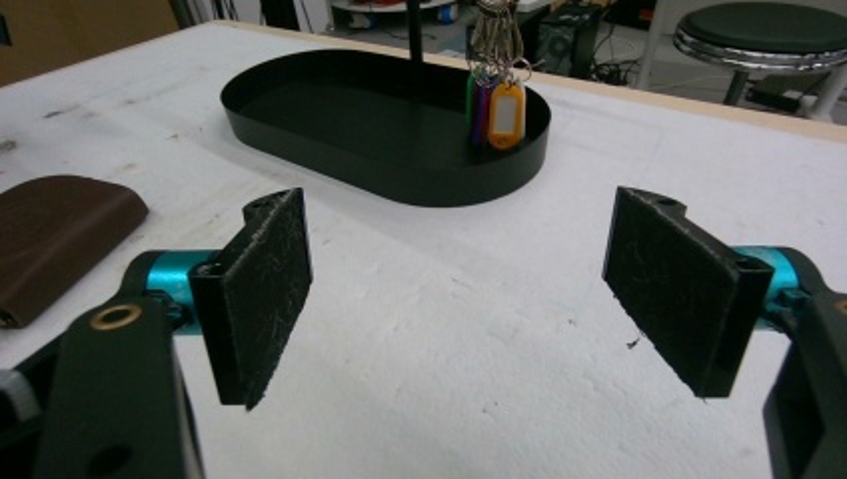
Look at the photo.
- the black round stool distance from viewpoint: 81.6 cm.
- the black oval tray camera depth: 36.9 cm.
